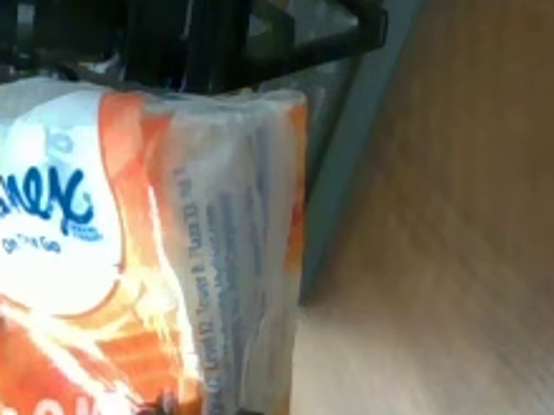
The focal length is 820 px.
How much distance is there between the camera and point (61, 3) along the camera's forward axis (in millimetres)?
288

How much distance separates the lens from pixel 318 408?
566 mm

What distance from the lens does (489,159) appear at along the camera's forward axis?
423mm

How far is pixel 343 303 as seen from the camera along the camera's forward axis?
0.563 metres

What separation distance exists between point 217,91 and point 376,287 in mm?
267

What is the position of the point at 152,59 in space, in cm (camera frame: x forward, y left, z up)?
(28.6, 4.5, 5.3)

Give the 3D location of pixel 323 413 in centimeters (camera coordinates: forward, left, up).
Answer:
(55.5, -2.9, -13.6)

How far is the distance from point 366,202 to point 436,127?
94 mm

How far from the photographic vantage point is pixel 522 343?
36.4 centimetres

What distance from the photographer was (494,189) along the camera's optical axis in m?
0.412

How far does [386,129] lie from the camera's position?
55.6cm

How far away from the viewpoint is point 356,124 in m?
0.616

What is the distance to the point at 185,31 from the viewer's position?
284 millimetres

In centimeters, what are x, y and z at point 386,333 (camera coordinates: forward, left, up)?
(49.0, -6.2, -7.3)

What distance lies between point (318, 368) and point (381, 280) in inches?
4.03
